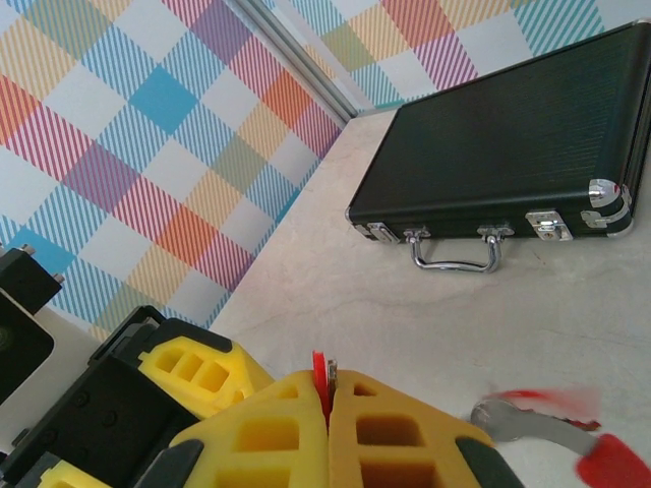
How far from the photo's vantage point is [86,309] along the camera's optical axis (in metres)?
0.683

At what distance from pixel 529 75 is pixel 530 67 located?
14 mm

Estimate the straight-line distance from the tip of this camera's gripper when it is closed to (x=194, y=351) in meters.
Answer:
0.085

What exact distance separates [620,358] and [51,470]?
1.102ft

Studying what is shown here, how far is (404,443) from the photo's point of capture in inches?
2.87

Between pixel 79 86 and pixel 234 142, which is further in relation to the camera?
pixel 234 142

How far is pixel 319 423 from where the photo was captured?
6.8 centimetres

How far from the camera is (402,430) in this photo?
0.236ft

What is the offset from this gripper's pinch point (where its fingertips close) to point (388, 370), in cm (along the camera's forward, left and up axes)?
(31.7, -6.8, -9.4)

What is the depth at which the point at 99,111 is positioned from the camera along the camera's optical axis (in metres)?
0.658

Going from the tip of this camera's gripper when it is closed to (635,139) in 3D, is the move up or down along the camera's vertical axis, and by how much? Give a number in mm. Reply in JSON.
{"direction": "up", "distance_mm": 119}

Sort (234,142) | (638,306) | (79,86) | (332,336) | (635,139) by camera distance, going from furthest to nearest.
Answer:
(234,142) > (79,86) > (332,336) > (635,139) > (638,306)

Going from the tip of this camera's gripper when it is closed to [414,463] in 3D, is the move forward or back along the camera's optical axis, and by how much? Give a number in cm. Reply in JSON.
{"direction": "back", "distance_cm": 3.4}

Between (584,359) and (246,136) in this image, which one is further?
(246,136)

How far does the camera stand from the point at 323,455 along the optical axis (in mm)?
60

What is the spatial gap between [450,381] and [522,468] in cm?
8.8

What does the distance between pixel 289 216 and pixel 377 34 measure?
1.164 feet

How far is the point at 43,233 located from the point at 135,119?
0.791ft

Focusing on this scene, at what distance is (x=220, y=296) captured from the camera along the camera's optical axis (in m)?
0.810

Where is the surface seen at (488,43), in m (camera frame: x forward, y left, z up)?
(0.554, -0.235, 0.283)

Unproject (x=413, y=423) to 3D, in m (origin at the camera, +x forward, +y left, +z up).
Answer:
(0.069, -0.016, -0.031)

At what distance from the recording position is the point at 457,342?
0.374 metres

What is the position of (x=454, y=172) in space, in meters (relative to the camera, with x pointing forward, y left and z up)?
(0.413, -0.138, 0.076)

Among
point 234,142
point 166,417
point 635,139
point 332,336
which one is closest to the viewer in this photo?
point 166,417

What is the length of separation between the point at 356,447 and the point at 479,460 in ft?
0.059

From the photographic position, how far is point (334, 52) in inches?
29.94

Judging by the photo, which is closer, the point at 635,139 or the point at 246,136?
the point at 635,139
